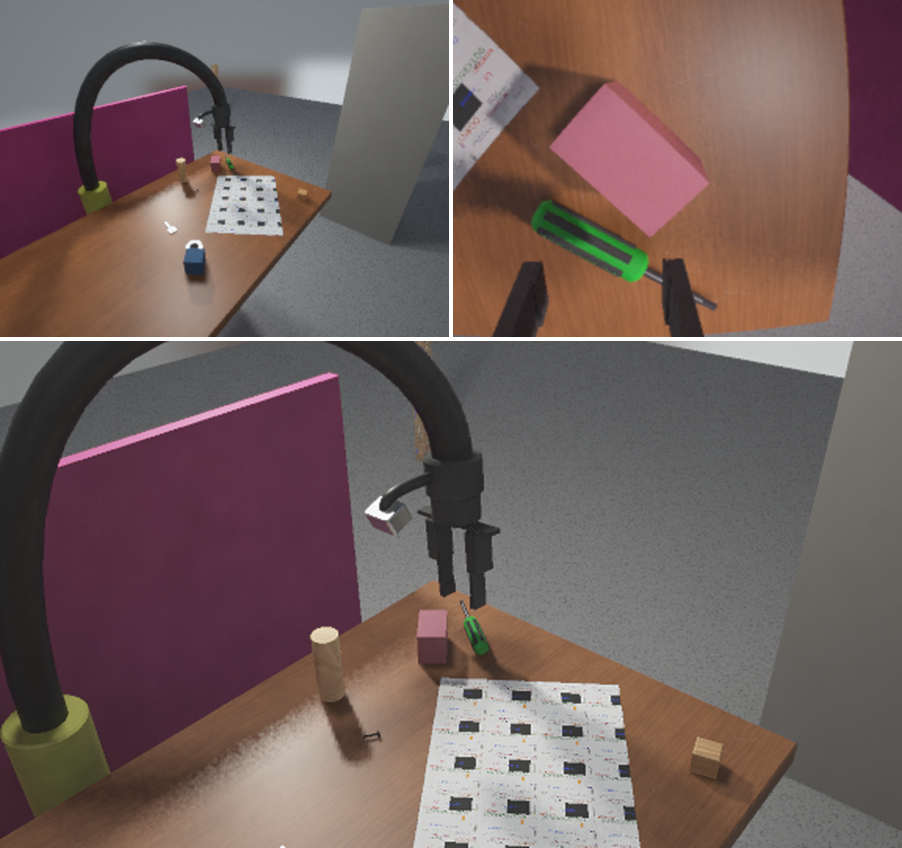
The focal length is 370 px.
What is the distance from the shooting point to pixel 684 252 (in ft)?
0.672

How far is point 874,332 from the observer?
1332mm

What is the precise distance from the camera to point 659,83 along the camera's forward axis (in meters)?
0.180

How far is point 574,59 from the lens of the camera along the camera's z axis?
175 mm

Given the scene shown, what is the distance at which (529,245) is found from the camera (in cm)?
20.1

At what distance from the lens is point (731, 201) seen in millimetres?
198

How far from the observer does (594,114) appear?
0.143m

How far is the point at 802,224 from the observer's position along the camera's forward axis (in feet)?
0.663
